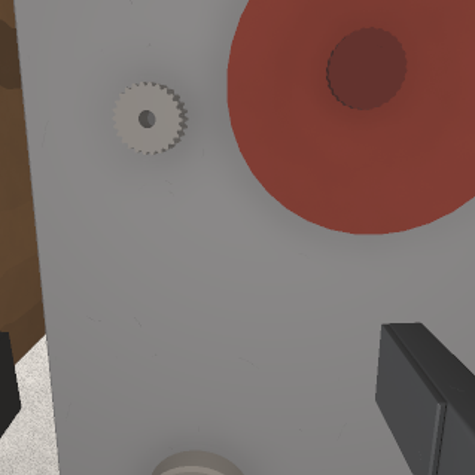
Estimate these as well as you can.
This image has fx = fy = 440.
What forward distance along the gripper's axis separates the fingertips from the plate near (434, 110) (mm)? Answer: Approximately 185 mm.
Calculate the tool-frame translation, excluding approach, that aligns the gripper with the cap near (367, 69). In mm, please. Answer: Right 92 mm / up 92 mm.
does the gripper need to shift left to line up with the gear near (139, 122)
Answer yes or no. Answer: Yes.
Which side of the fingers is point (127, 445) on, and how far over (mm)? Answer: Left 80 mm.
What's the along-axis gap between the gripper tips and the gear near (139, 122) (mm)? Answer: Approximately 183 mm.
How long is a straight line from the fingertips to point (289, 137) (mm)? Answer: Approximately 202 mm.
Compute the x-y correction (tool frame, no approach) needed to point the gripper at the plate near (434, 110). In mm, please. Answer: Right 140 mm / up 67 mm.
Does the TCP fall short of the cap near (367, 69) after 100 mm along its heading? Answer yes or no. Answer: Yes.
